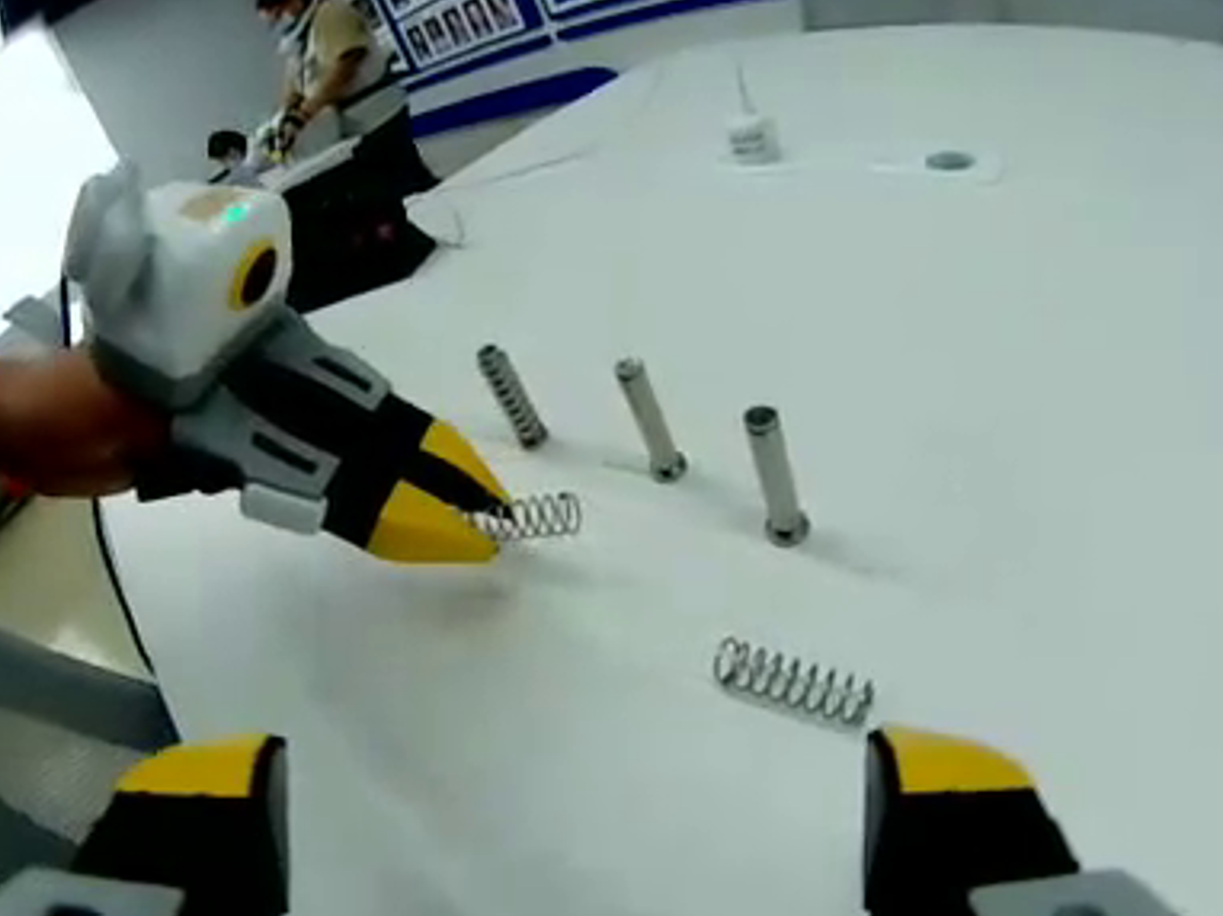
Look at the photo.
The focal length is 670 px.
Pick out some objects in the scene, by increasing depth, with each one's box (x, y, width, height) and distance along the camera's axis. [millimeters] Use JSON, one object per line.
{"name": "white plastic device", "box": [64, 163, 227, 241], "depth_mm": 183}
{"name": "metal pin", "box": [743, 407, 67, 141], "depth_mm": 234}
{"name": "metal pin", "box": [615, 359, 73, 125], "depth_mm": 285}

